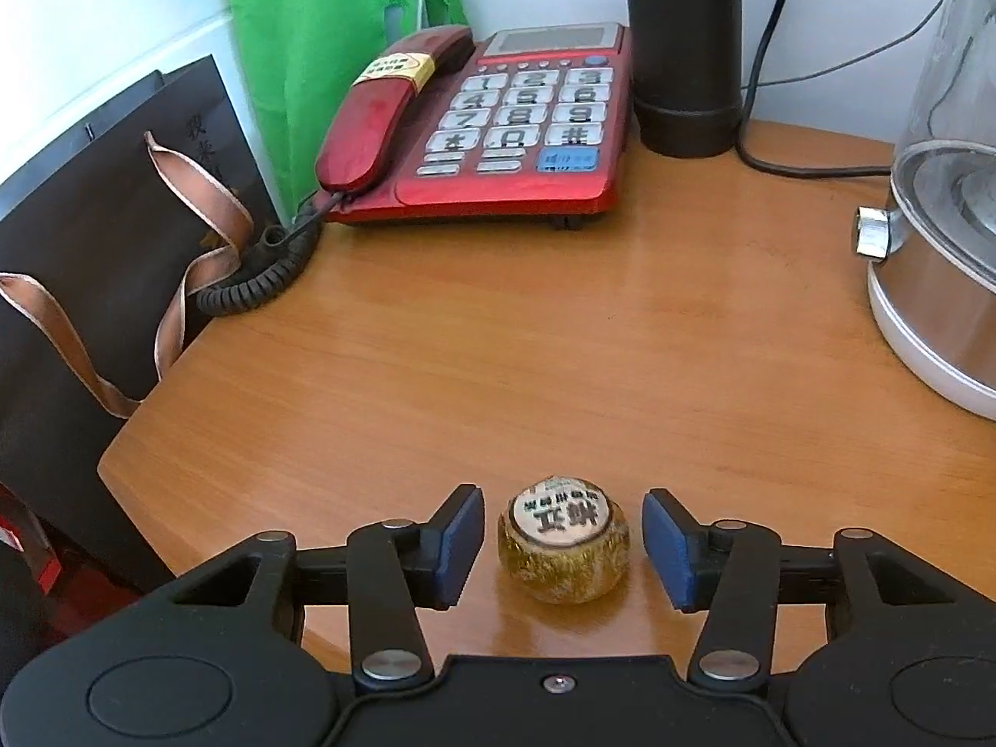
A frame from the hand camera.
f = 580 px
[INFO] the gold foil ball at <563, 549> physical width (millimeters): 39
[INFO] the dark paper bag at <77, 252> to the red telephone at <498, 129> dist (millimeters): 256
[INFO] the gold foil ball at <563, 549> camera depth (millimeters): 153
[INFO] est. distance the black flask at <678, 7> to the wooden tabletop at <598, 344> (millimeters): 211
[INFO] camera-nearest of the wooden tabletop at <598, 344> and the red telephone at <498, 129>: wooden tabletop
[INFO] the dark paper bag at <77, 252> z-depth (millimeters): 225
[INFO] depth to the black flask at <678, 7> (millimeters): 289
